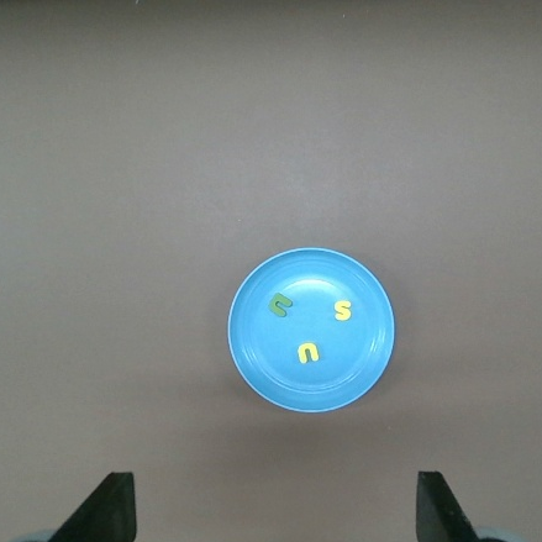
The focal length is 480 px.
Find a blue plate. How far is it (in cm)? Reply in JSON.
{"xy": [310, 326], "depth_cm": 58.5}
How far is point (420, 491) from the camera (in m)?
0.14
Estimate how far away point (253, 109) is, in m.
0.57
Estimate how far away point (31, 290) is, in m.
0.59
